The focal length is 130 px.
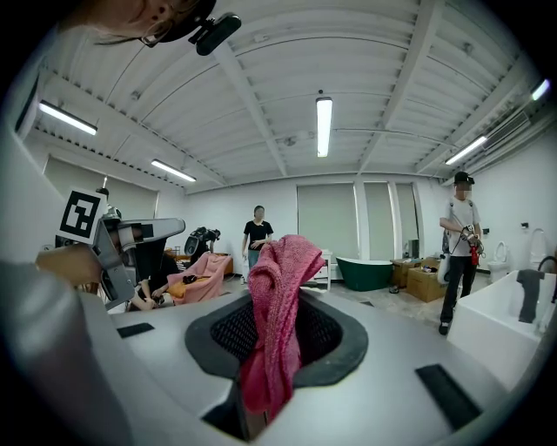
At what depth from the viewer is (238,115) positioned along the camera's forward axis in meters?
1.576

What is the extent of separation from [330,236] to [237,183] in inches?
116.02

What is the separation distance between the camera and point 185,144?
6.589 ft

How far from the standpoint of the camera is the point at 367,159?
2281mm

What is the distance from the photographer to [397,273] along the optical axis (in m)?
2.012

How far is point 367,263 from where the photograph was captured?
2280 mm

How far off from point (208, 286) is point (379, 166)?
418.9 cm

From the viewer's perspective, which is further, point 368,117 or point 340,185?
point 340,185

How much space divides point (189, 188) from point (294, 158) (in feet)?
12.657

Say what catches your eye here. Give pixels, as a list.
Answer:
- cloth (278,321)

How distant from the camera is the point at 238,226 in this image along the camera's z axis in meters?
3.648

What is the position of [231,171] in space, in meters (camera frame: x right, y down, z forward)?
(-1.271, -1.443, 3.292)

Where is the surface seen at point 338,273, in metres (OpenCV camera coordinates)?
(1.444, 1.190, 2.898)

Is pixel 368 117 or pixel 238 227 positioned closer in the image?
pixel 368 117

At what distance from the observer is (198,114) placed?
4.687ft

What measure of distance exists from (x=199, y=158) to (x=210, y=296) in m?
2.817

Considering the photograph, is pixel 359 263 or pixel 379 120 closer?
pixel 379 120

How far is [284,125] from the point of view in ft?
5.948
